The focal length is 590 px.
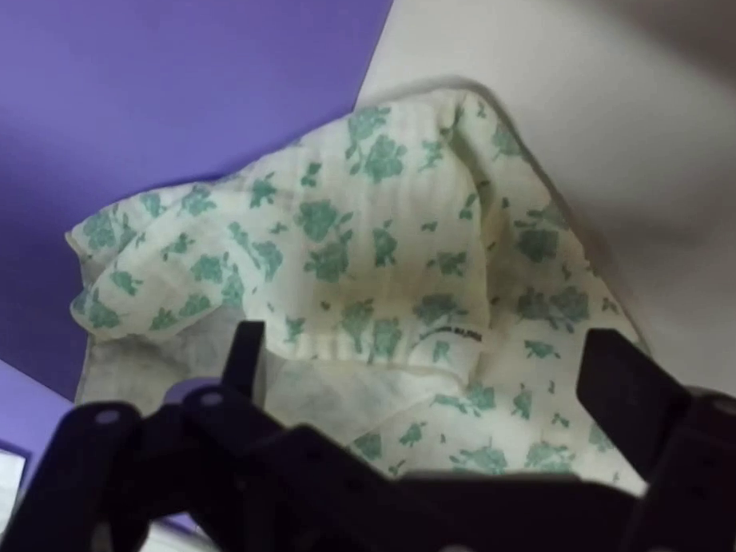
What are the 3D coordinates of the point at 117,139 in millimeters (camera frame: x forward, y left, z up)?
(217, 96, 52)

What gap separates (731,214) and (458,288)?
112mm

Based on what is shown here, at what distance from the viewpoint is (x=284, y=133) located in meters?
0.218

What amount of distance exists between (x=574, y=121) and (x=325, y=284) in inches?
4.30

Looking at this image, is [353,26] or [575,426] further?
[575,426]

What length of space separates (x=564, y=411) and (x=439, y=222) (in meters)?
0.108

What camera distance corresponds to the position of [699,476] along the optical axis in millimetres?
93

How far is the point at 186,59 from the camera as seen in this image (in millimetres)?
208

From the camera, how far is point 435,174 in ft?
0.671

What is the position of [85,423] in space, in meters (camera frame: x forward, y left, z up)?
(0.100, 0.050, -0.026)

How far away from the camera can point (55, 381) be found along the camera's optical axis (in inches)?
9.83

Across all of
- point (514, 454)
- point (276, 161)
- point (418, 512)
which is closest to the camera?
point (418, 512)

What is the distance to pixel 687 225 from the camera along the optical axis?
0.775 feet

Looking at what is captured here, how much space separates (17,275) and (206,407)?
171 millimetres

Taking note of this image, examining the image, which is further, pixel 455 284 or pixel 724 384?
pixel 724 384

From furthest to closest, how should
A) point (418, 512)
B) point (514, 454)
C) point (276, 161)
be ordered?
1. point (514, 454)
2. point (276, 161)
3. point (418, 512)

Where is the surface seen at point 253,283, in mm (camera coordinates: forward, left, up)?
(197, 39, -3)

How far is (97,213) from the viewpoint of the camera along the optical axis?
0.217m

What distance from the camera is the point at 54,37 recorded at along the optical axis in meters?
0.205

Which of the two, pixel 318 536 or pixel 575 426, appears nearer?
pixel 318 536

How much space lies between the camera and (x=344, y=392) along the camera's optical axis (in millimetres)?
250

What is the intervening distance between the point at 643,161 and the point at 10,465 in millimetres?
299

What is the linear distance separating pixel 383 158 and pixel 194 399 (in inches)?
4.57
